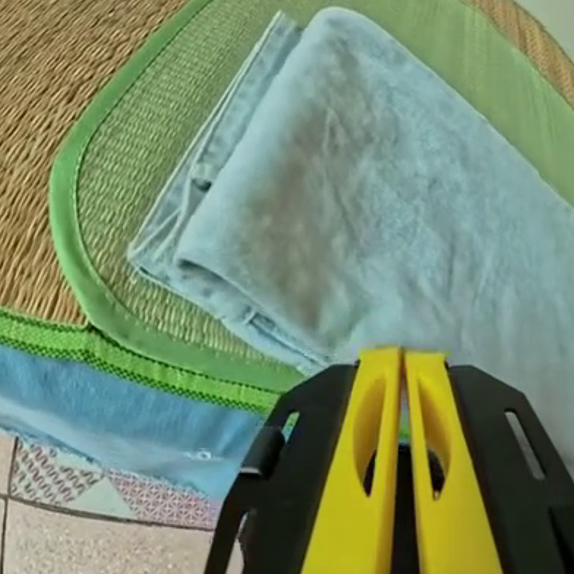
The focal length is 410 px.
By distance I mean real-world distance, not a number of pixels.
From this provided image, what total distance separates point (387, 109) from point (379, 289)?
0.741ft

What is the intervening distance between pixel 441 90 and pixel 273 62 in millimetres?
232

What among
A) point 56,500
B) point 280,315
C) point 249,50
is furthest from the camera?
point 56,500

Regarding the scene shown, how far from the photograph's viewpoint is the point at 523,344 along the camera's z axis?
448 millimetres

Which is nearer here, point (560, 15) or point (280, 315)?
point (280, 315)

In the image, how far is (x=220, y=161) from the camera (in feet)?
1.254

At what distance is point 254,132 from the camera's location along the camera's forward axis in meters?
0.355

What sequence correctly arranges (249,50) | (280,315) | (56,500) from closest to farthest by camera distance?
(280,315) → (249,50) → (56,500)

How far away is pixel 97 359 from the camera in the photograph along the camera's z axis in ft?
1.014

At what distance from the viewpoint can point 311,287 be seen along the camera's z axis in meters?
0.341

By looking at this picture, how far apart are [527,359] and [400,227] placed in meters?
0.232

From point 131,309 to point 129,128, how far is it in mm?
192

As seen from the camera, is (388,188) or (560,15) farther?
(560,15)

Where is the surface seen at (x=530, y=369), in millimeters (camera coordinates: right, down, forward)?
(297, 95, 438)

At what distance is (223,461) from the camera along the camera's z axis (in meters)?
0.379

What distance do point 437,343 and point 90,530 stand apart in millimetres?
1111

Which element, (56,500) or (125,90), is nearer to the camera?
(125,90)

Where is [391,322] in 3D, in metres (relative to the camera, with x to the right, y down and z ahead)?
(0.097, 0.032, 0.377)

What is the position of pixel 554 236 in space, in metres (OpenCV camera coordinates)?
(0.422, -0.099, 0.576)

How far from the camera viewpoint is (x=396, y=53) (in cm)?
49.5

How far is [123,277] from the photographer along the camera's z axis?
1.124 ft

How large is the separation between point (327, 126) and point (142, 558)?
118.7 centimetres

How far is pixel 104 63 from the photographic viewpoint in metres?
0.428
